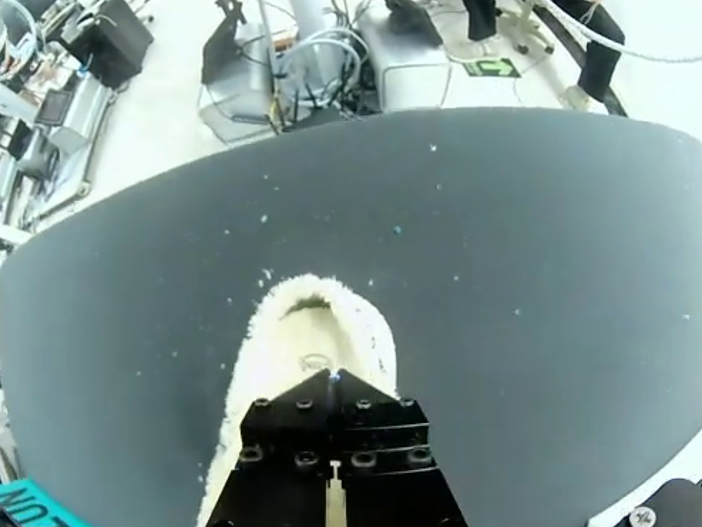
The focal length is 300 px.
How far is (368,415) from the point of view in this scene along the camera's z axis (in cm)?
7.9

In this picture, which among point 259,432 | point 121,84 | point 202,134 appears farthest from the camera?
point 121,84

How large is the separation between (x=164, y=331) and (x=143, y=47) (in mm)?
2184

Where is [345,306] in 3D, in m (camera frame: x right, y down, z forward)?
(-0.002, 0.018, 0.128)

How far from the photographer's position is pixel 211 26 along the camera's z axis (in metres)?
1.265

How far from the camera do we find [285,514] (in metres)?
0.048

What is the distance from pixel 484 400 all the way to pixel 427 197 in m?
0.134

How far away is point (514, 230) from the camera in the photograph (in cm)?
17.7

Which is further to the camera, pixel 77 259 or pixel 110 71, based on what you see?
pixel 110 71

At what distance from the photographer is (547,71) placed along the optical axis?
1.070 m

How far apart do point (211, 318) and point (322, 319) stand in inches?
3.74

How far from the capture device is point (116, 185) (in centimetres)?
109.0

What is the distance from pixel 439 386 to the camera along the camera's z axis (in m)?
0.165

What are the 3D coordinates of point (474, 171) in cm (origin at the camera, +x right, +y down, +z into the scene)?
(8.5, -6.2, 18.6)

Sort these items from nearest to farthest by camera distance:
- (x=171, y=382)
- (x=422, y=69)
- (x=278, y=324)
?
1. (x=278, y=324)
2. (x=171, y=382)
3. (x=422, y=69)

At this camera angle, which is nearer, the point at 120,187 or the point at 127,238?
the point at 127,238

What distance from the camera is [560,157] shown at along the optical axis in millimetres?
184

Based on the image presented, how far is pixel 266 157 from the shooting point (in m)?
0.202

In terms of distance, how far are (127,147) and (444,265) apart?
1630 mm

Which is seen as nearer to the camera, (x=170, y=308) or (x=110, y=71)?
(x=170, y=308)

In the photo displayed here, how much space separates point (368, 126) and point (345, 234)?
0.083m

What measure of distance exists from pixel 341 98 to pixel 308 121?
0.448 ft

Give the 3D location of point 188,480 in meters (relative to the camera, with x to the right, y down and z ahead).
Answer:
(-0.122, 0.169, 0.162)
